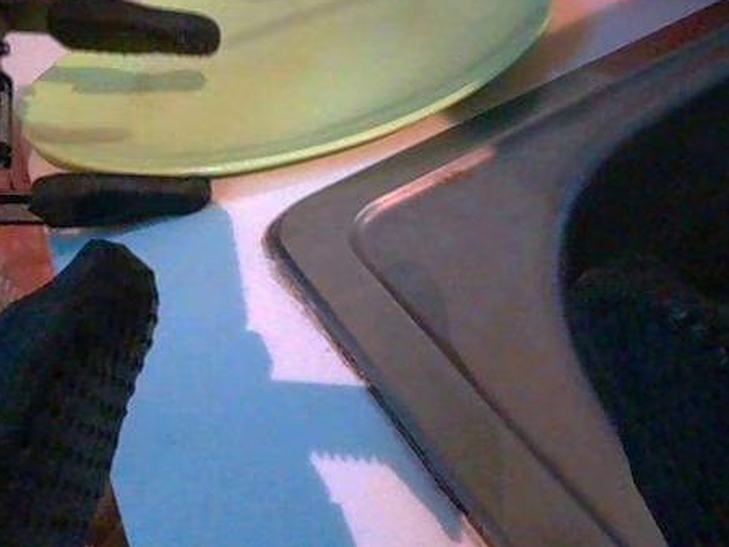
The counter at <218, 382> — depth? 176 mm
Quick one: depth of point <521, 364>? 163 mm
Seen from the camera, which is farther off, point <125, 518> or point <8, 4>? point <8, 4>
